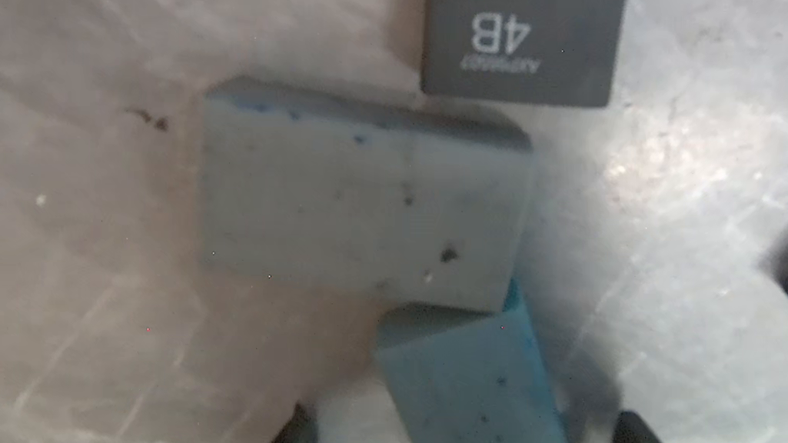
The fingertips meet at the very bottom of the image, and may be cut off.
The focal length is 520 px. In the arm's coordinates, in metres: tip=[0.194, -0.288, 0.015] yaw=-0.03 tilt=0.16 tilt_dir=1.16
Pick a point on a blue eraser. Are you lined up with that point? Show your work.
Blue eraser: pixel (481, 438)
Where the gripper would land: (467, 441)
Error right in the picture ≈ 0.002 m
Error up in the picture ≈ 0.008 m
Picture right, in the arm's axes = (cos(yaw), sin(yaw)) = (cos(-0.03), sin(-0.03)) = (1.000, -0.030)
Picture up, in the arm's axes = (-sin(yaw), cos(yaw)) = (0.030, 1.000)
Move = error right × picture right + error up × picture up = 0.002 × (1.000, -0.030) + 0.008 × (0.030, 1.000) = (0.002, 0.008) m
Goal = tip + move = (0.194, -0.288) + (0.002, 0.008) = (0.196, -0.280) m
Distance to move = √(0.002² + 0.008²) = 0.008 m
Lined up (within 0.02 m)? 0.008 < 0.02, so yes
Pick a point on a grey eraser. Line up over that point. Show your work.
Grey eraser: pixel (360, 198)
Where the gripper would land: (467, 441)
Error right in the picture ≈ -0.015 m
Error up in the picture ≈ 0.050 m
Picture right, in the arm's axes = (cos(yaw), sin(yaw)) = (cos(-0.03), sin(-0.03)) = (1.000, -0.030)
Picture up, in the arm's axes = (-sin(yaw), cos(yaw)) = (0.030, 1.000)
Move = error right × picture right + error up × picture up = -0.015 × (1.000, -0.030) + 0.050 × (0.030, 1.000) = (-0.013, 0.050) m
Goal = tip + move = (0.194, -0.288) + (-0.013, 0.050) = (0.181, -0.238) m
Distance to move = √((-0.013)² + 0.050²) = 0.052 m
Already lined up (within 0.02 m)? 0.052 ≥ 0.02, so no
